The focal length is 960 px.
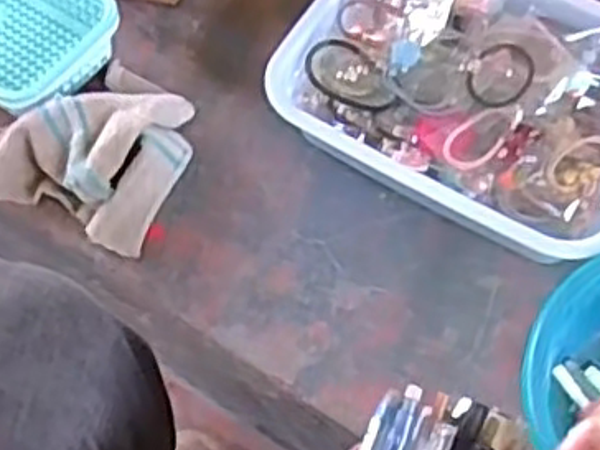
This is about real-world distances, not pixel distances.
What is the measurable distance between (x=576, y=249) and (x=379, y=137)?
0.165 meters

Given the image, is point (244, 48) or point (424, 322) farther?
point (244, 48)

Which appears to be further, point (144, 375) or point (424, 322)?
point (424, 322)

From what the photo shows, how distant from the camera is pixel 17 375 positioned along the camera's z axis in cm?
40.4

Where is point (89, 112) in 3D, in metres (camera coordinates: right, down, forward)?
(-0.161, -0.086, 0.734)

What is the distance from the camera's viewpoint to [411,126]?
2.371 ft

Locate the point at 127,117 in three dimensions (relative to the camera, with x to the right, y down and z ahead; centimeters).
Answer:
(-13.2, -8.2, 73.4)

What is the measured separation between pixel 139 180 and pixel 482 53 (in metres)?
0.278

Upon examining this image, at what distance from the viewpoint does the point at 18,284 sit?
0.429 metres

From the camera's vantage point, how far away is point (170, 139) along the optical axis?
2.487 ft

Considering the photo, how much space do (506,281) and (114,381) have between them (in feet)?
1.247

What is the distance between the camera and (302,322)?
727mm

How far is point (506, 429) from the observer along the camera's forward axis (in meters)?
0.410

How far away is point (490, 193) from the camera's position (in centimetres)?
70.7

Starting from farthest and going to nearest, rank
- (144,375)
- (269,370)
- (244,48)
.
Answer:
(244,48), (269,370), (144,375)

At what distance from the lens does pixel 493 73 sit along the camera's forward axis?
0.727m

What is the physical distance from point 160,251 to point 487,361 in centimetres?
26.5

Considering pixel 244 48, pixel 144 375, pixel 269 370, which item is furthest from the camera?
pixel 244 48

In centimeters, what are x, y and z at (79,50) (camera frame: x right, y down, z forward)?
(-18.1, -14.4, 78.9)

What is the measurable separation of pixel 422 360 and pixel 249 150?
0.740ft

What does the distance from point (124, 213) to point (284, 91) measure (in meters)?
0.156

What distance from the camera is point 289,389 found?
0.702 m
